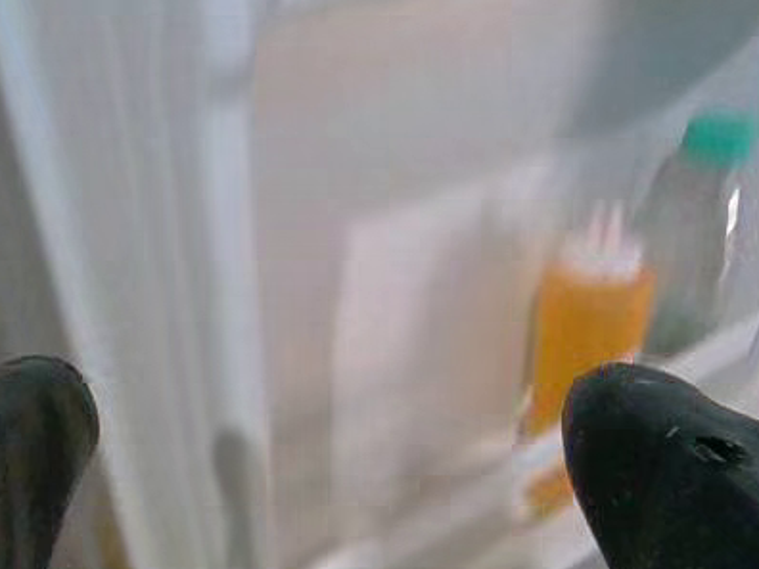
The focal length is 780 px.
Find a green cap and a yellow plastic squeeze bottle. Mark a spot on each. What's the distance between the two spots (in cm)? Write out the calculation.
Green cap: at (719, 140), depth ≈ 36.8 cm
Yellow plastic squeeze bottle: at (597, 290), depth ≈ 36.0 cm
Gap in the image plane ≈ 9.6 cm
Depth gap = 36.8 − 36.0 = 0.8 cm
Total distance = √(gap in the image plane² + depth gap²) = √(9.6² + 0.8²) = 9.6 cm
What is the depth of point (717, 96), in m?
0.369
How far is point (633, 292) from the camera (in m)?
0.359
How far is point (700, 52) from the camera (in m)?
0.357
